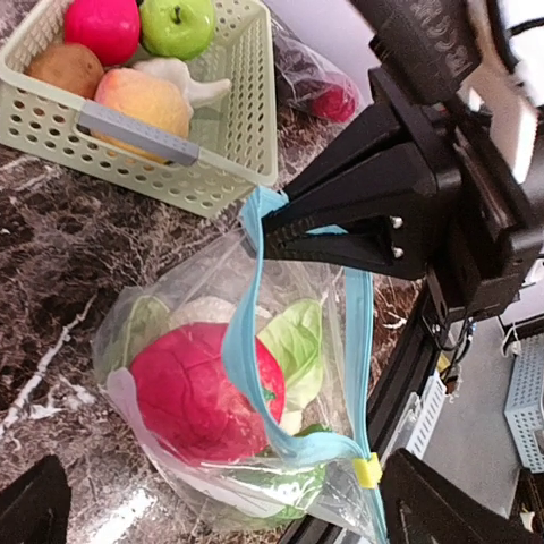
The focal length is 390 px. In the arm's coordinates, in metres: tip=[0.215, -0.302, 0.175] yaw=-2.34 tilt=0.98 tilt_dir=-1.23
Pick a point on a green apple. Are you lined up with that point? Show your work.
Green apple: pixel (178, 27)
Spot straight below the gripper: (84, 451)
Gap right in the image ≈ 0.011 m
Gap up in the image ≈ 0.334 m
Image right, in the arm's axes = (cos(yaw), sin(yaw)) = (cos(-2.34), sin(-2.34)) = (-0.696, -0.718)
Image up, in the arm's axes = (-sin(yaw), cos(yaw)) = (0.718, -0.696)
Move = gap right × image right + gap up × image up = 0.011 × (-0.696, -0.718) + 0.334 × (0.718, -0.696) = (0.232, -0.240) m
Target = tip + move = (0.215, -0.302) + (0.232, -0.240) = (0.447, -0.542) m
Length of the move = √(0.232² + (-0.240)²) = 0.334 m
Lined up (within 0.02 m)? 0.334 ≥ 0.02, so no
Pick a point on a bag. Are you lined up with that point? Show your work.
Bag: pixel (231, 374)
Spot straight below the gripper: (84, 451)
Gap right in the image ≈ 0.011 m
Gap up in the image ≈ 0.032 m
Image right, in the arm's axes = (cos(yaw), sin(yaw)) = (cos(-2.34), sin(-2.34)) = (-0.696, -0.718)
Image up, in the arm's axes = (-sin(yaw), cos(yaw)) = (0.718, -0.696)
Move = gap right × image right + gap up × image up = 0.011 × (-0.696, -0.718) + 0.032 × (0.718, -0.696) = (0.015, -0.030) m
Target = tip + move = (0.215, -0.302) + (0.015, -0.030) = (0.230, -0.332) m
Length of the move = √(0.015² + (-0.030)²) = 0.034 m
Lined up (within 0.02 m)? 0.034 ≥ 0.02, so no
